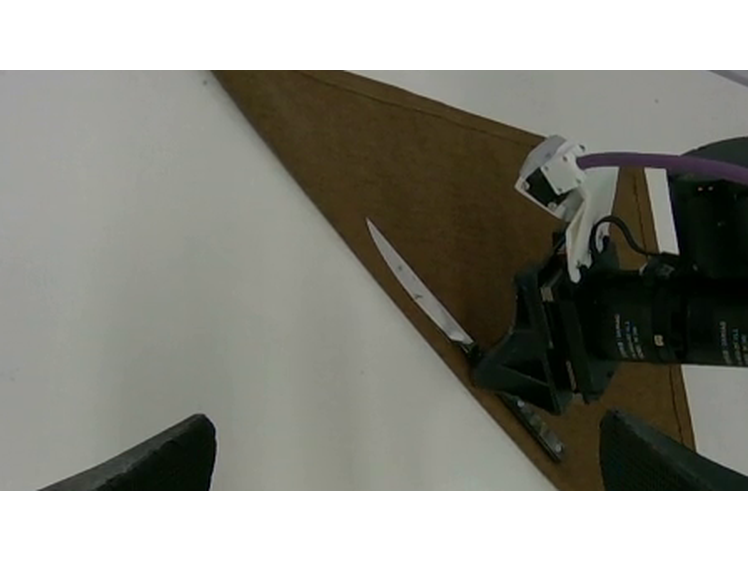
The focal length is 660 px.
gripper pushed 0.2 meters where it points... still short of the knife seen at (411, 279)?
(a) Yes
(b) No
a
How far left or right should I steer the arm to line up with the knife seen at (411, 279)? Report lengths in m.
right 0.006 meters
